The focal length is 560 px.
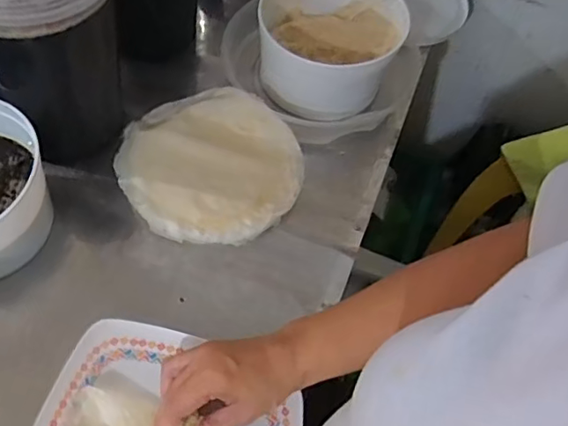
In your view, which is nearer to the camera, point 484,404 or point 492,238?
point 484,404

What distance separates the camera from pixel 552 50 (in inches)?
39.27

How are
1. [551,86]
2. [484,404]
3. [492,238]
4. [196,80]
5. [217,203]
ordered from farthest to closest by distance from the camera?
[551,86] > [196,80] > [217,203] > [492,238] > [484,404]

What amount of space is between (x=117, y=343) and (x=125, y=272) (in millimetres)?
93

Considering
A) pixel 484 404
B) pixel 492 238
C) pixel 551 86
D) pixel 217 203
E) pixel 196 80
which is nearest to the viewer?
pixel 484 404

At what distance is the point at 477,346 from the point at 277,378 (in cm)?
22.9

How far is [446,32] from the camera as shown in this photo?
85.0 centimetres

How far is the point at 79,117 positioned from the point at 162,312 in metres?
0.26

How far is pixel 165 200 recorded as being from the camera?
1.971ft

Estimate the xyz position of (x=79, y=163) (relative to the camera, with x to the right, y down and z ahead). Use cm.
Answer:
(-25.1, -6.1, 65.6)

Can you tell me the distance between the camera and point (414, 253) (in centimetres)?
100.7

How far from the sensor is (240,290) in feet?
1.88

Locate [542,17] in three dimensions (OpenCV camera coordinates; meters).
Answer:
(0.407, -0.313, 0.960)

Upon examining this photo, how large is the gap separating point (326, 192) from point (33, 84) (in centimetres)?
36.6

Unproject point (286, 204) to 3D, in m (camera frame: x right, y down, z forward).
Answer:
(0.000, -0.009, 0.626)

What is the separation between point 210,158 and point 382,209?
1.650 ft

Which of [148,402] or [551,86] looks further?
[551,86]

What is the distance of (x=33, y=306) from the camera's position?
537mm

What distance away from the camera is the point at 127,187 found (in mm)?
614

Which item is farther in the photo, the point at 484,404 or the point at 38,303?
the point at 38,303

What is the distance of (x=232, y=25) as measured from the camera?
731 mm

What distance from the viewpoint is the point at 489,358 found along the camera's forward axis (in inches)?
9.90

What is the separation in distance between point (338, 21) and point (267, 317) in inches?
16.26
